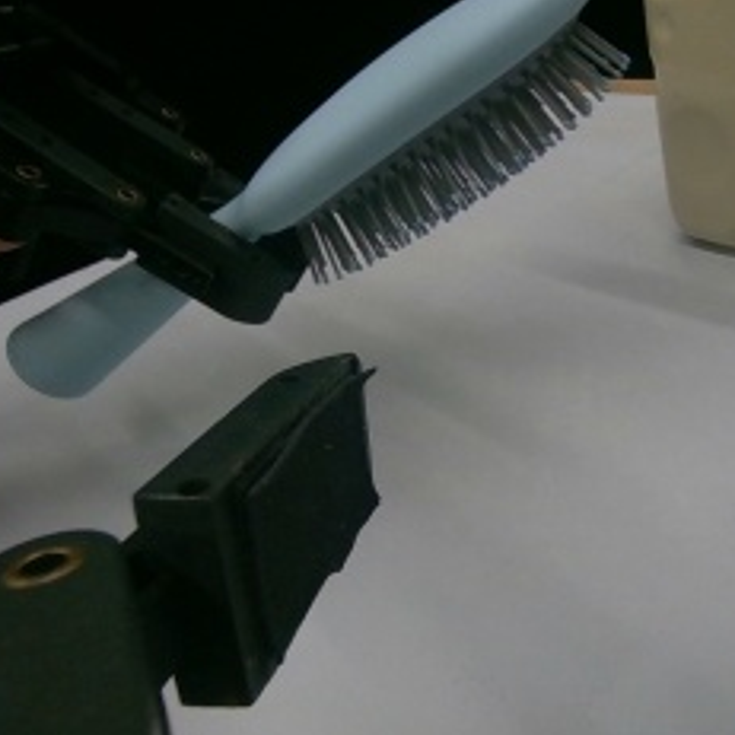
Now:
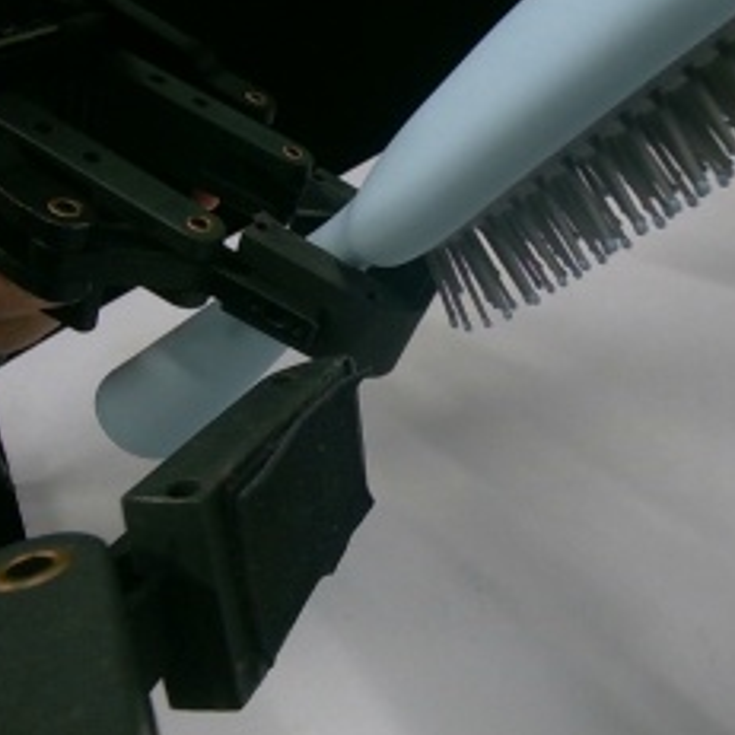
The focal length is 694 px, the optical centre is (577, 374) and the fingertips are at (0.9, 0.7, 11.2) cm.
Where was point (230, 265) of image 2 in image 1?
[148, 228]
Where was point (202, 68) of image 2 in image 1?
[129, 87]
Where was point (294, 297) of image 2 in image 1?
[196, 254]
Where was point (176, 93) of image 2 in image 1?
[108, 104]
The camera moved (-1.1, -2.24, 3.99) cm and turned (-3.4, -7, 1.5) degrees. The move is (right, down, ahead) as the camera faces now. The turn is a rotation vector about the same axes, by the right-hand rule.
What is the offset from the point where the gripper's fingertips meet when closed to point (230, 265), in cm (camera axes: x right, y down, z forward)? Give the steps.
Same point in image 1: (148, 228)
Lens distortion: small
Without the rotation = (148, 228) rotated by (3.4, 7, -1.5) degrees = (249, 205)
Shift in y = 205 − 265 = -60 px
Pixels from centre = 205 − 374 = -169 px
Depth = (focal length × move down − pixels from centre × move ahead) ÷ shift = (694 × (-2.24) − (-169) × 3.99) ÷ (-60) = (-1554.56 − (-674.31)) ÷ (-60) = -880.25 ÷ (-60) = 14.7 cm
Right of the camera = (x − centre x) × depth ÷ focal length = (230 − 577) × 14.7 ÷ 694 = -7.3 cm
Down from the camera = (y − centre y) × depth ÷ focal length = (265 − 374) × 14.7 ÷ 694 = -2.3 cm
Offset = (right, down, depth) − fingertips = (-7.3, -2.3, 14.7) − (0.9, 0.7, 11.2) = (-8.2, -3.0, 3.5) cm
Between the fingers? no
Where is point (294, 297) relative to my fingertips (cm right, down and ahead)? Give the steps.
Same point in image 1: (196, 254)
Lens distortion: small
Without the rotation = (196, 254) rotated by (3.4, 7, -1.5) degrees = (293, 228)
Shift in y = 228 − 297 = -69 px
Pixels from centre = 228 − 374 = -146 px
Depth = (focal length × move down − pixels from centre × move ahead) ÷ shift = (694 × (-2.24) − (-146) × 3.99) ÷ (-69) = (-1554.56 − (-582.54)) ÷ (-69) = -972.02 ÷ (-69) = 14.1 cm
Right of the camera = (x − centre x) × depth ÷ focal length = (294 − 577) × 14.1 ÷ 694 = -5.7 cm
Down from the camera = (y − centre y) × depth ÷ focal length = (297 − 374) × 14.1 ÷ 694 = -1.6 cm
Offset = (right, down, depth) − fingertips = (-5.7, -1.6, 14.1) − (0.9, 0.7, 11.2) = (-6.6, -2.3, 2.9) cm
Between the fingers? no
